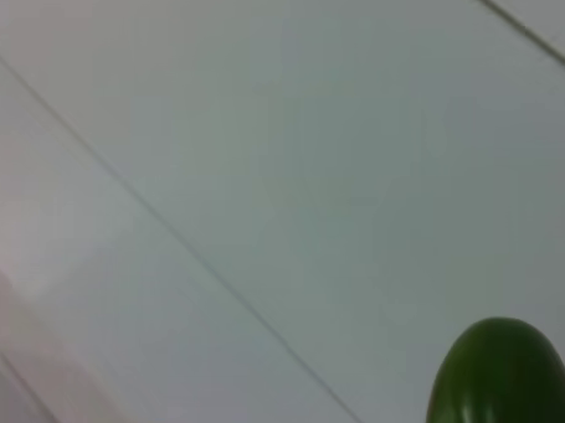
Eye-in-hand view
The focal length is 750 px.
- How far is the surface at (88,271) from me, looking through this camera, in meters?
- 0.859 meters
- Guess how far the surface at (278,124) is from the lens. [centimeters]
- 52.4 centimeters
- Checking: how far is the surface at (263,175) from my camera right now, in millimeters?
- 560 millimeters
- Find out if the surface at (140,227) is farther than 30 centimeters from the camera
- yes
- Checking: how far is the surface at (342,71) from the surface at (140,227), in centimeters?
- 33.1 centimeters
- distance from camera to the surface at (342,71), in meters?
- 0.463 meters
